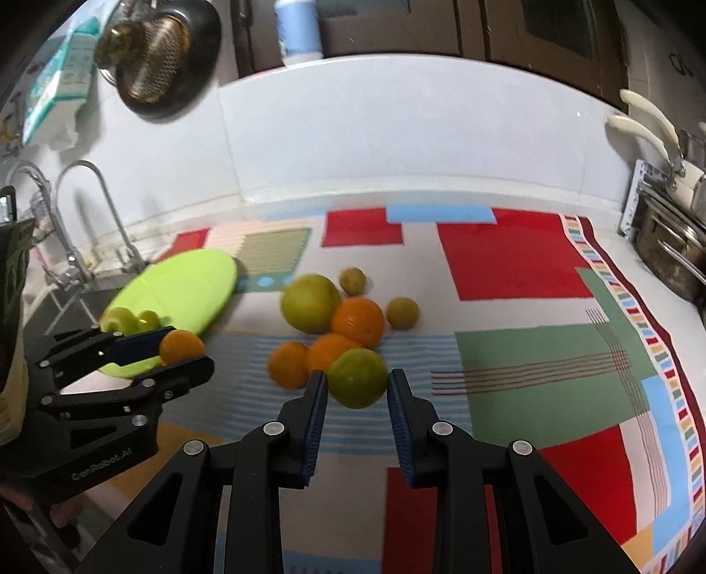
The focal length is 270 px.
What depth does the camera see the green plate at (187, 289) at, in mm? 294
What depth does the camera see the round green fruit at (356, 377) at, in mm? 117
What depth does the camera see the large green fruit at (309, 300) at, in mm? 206
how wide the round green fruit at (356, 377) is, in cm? 3
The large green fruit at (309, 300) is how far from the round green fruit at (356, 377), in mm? 102
